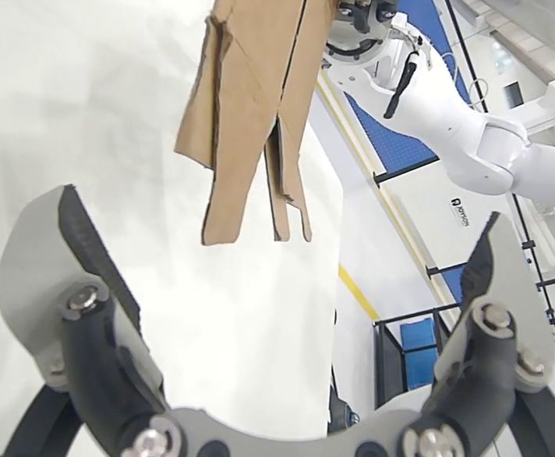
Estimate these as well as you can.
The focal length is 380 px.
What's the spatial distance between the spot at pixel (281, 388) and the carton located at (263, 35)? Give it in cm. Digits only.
35.9

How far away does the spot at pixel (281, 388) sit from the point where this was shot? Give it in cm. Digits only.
40.0

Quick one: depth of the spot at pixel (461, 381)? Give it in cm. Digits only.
7.2

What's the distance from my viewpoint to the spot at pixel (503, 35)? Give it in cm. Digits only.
515.2

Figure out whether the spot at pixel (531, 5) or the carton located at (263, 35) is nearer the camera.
carton located at (263, 35)

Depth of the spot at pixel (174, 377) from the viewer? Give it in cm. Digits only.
28.4

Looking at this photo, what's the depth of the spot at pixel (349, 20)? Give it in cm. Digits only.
25.4

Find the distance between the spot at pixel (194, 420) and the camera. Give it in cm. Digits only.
6.6

